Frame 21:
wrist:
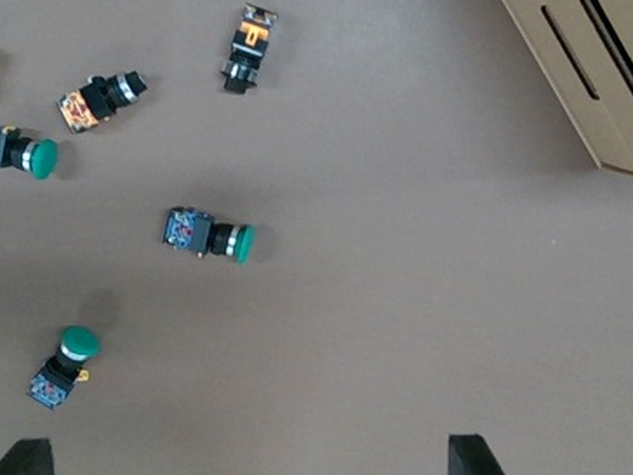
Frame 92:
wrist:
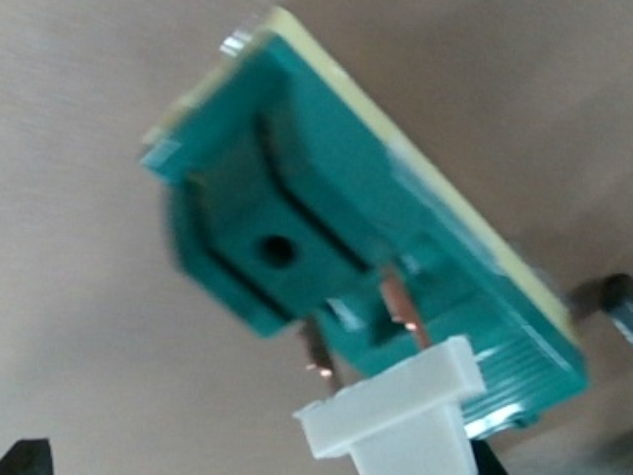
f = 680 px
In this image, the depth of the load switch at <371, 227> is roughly 132 millimetres.
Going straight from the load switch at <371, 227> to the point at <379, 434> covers 44 millimetres.
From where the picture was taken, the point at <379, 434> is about 142 millimetres away.
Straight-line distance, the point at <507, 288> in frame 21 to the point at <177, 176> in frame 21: 334 millimetres.
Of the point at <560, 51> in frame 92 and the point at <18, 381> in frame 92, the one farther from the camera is the point at <18, 381> in frame 92.
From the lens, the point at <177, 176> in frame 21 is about 631 millimetres away.
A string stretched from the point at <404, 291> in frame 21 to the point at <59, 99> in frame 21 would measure 373 millimetres.
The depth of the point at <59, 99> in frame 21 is 612 millimetres.
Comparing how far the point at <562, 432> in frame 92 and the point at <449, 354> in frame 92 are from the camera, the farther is the point at <562, 432> in frame 92.
